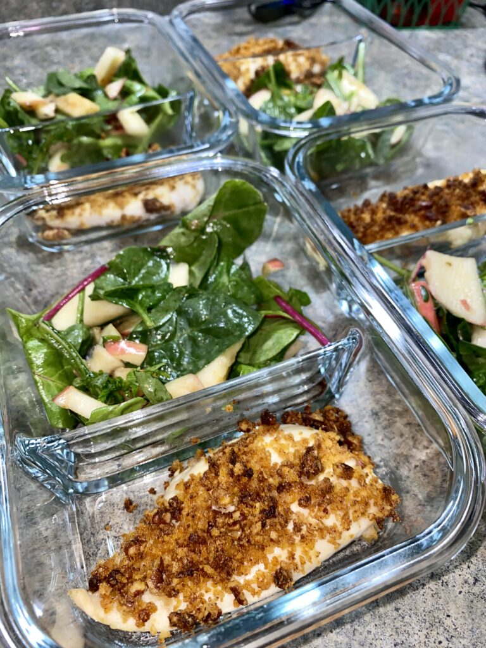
The baked chicken fillet at x=240, y=526 is roughly 5.8 cm across.
The diced apple piece at x=77, y=402 is roughly 0.9 cm across.
distance from the baked chicken fillet at x=240, y=526 to the salad greens with apple at x=166, y=317 is roughly 10.2 cm
Between the baked chicken fillet at x=240, y=526 and the apple slice at x=425, y=303, the nearer to the camera turns out to be the baked chicken fillet.
Measured in 3D, the distance from the apple slice at x=425, y=303 to the diced apple piece at x=77, y=402 is 15.7 cm.
